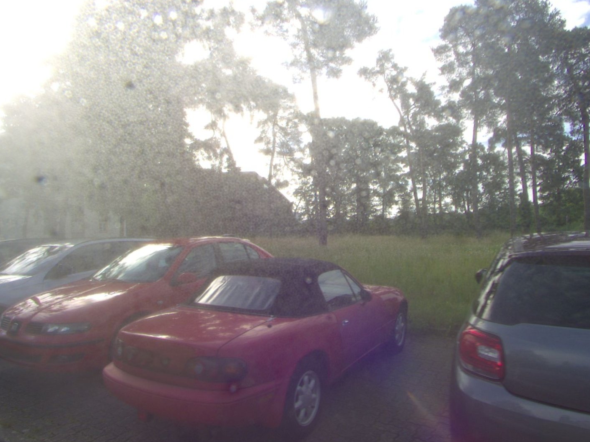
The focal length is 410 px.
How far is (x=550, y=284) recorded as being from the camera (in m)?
2.36

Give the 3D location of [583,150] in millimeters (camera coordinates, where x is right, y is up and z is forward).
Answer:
(25299, 5913, 36536)

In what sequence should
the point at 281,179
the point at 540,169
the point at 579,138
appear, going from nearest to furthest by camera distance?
the point at 579,138
the point at 540,169
the point at 281,179

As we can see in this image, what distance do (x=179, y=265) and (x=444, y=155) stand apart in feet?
173

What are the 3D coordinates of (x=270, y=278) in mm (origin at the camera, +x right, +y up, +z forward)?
(-218, -487, 3610)

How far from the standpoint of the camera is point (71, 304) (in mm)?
4277

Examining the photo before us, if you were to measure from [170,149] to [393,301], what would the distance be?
36.1 ft

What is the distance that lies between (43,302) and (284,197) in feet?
177

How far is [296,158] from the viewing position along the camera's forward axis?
56.3m

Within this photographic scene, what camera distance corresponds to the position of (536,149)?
4274cm

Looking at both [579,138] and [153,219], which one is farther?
[579,138]

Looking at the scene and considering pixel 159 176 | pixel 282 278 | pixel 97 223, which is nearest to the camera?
pixel 282 278

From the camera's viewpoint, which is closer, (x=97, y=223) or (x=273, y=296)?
(x=273, y=296)

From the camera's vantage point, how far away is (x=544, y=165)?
46.2 metres

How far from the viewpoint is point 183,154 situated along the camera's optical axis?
1745 cm

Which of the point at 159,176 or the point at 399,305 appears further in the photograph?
the point at 159,176

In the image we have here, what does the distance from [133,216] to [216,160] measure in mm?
14438

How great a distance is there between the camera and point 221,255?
234 inches

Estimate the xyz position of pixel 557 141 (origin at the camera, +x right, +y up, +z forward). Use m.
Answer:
(26.60, 7.73, 42.11)

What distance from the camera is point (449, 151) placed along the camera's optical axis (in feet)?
175

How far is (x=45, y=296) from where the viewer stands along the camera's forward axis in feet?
15.3

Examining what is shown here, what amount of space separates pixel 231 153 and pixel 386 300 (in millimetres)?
11794

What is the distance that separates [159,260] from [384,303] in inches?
147
